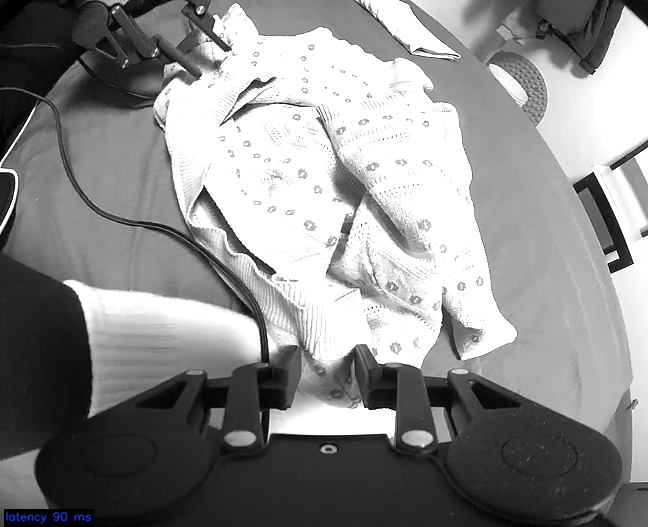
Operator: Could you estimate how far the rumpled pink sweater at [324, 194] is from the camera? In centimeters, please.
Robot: 19.1 cm
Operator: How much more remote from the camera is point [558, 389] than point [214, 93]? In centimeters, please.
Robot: 9.4 cm
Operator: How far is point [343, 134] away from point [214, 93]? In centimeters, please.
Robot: 10.1 cm
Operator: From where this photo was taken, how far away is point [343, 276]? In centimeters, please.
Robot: 17.8 cm
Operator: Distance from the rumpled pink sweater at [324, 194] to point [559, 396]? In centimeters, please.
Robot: 36.0 cm
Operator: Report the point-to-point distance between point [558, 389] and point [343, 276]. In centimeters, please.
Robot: 31.9 cm
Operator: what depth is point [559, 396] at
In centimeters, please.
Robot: 26.6 cm
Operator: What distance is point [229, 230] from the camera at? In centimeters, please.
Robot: 18.4 cm
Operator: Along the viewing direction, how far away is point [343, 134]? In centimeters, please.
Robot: 17.3 cm
